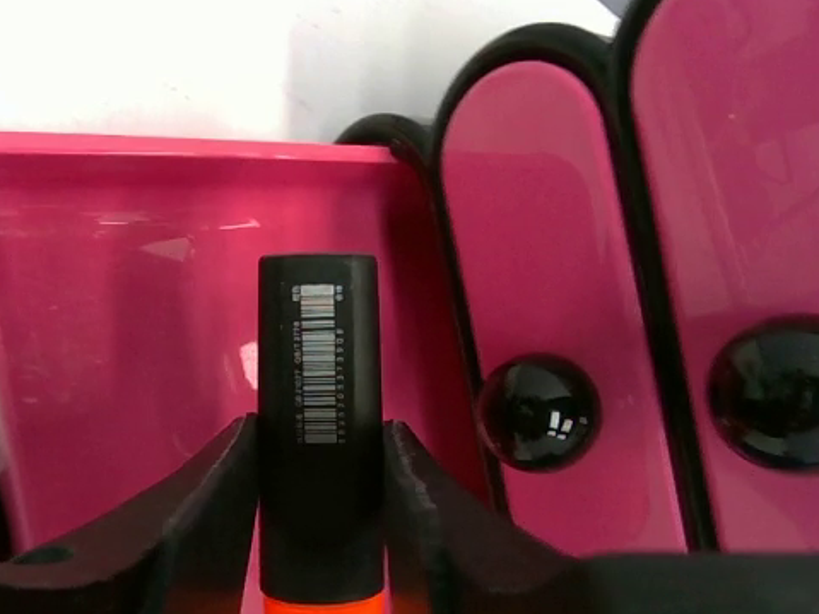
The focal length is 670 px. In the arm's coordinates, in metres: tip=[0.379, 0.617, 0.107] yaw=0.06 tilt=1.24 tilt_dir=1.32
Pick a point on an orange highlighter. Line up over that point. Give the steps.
Orange highlighter: at (318, 377)
Going straight down, the gripper lands at: (319, 435)
Gap right in the picture ≈ -0.011 m
Gap up in the picture ≈ 0.009 m
Picture right, in the arm's axes = (cos(yaw), sin(yaw)) = (cos(0.06), sin(0.06)) = (0.998, 0.060)
Picture up, in the arm's axes = (-sin(yaw), cos(yaw)) = (-0.060, 0.998)
Move = gap right × picture right + gap up × picture up = -0.011 × (0.998, 0.060) + 0.009 × (-0.060, 0.998) = (-0.012, 0.008) m
Target = tip + move = (0.379, 0.617) + (-0.012, 0.008) = (0.367, 0.625) m
Distance to move = √((-0.012)² + 0.008²) = 0.014 m
Lined up before moving (within 0.02 m)? 0.014 < 0.02, so yes
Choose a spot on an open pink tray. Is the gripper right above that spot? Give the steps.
Open pink tray: at (108, 283)
Going straight down, the gripper lands at: (319, 435)
Gap right in the picture ≈ -0.026 m
Gap up in the picture ≈ 0.046 m
Picture right, in the arm's axes = (cos(yaw), sin(yaw)) = (cos(0.06), sin(0.06)) = (0.998, 0.060)
Picture up, in the arm's axes = (-sin(yaw), cos(yaw)) = (-0.060, 0.998)
Move = gap right × picture right + gap up × picture up = -0.026 × (0.998, 0.060) + 0.046 × (-0.060, 0.998) = (-0.029, 0.044) m
Target = tip + move = (0.379, 0.617) + (-0.029, 0.044) = (0.350, 0.661) m
Distance to move = √((-0.029)² + 0.044²) = 0.053 m
Lined up (within 0.02 m)? 0.053 ≥ 0.02, so no
